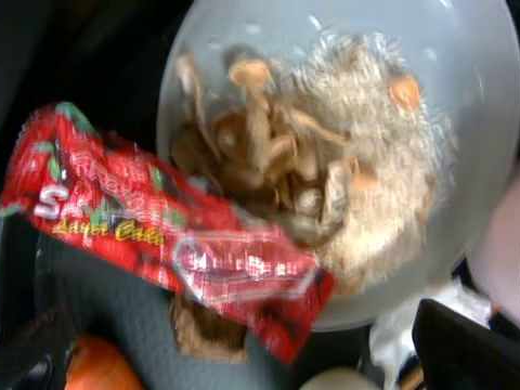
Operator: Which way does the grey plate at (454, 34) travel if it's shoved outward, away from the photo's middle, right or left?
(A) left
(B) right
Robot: B
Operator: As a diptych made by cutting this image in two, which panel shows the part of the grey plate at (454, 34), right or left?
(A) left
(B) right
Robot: B
